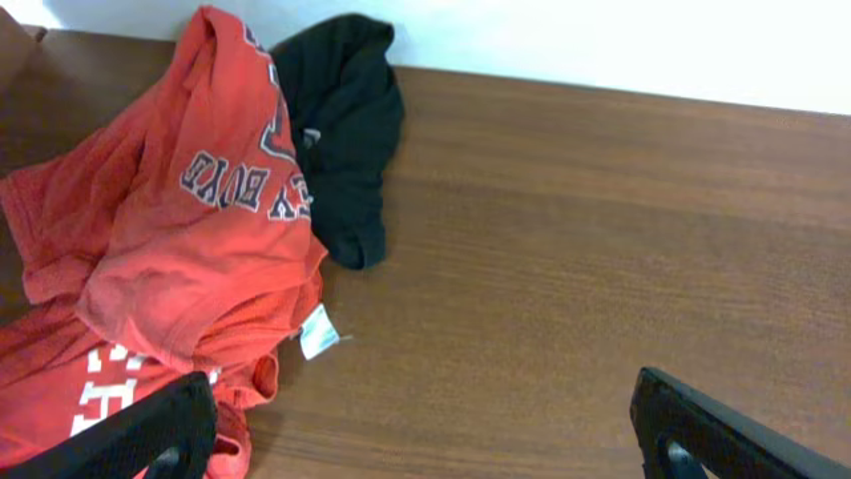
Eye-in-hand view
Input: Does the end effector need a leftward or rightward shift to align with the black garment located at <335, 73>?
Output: My answer: left.
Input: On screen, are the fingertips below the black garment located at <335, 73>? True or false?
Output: True.
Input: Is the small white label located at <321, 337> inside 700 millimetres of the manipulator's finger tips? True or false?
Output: True.
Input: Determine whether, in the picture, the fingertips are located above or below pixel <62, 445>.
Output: The fingertips appear above pixel <62, 445> in the picture.
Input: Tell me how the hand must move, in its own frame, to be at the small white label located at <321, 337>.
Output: It's 0.090 metres left, 0.166 metres down and 0.226 metres forward in the gripper's frame.
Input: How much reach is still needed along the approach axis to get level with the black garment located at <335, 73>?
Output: I'd say 0.389 metres.
